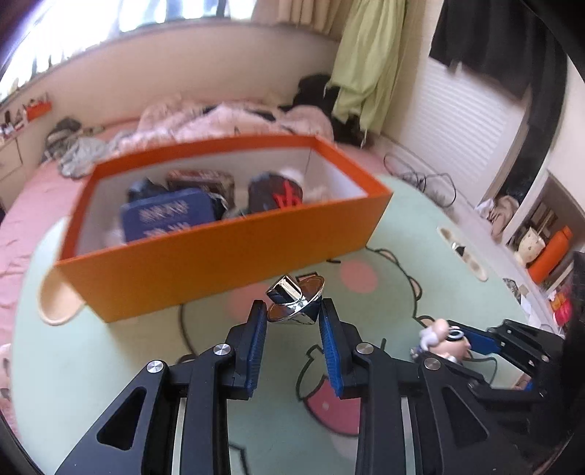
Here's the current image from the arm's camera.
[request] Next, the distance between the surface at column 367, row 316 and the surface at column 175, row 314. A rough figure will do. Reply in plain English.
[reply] It's about 14 cm.
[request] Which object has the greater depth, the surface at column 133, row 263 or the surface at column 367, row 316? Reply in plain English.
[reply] Looks like the surface at column 367, row 316.
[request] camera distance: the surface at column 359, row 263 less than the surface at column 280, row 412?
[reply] no
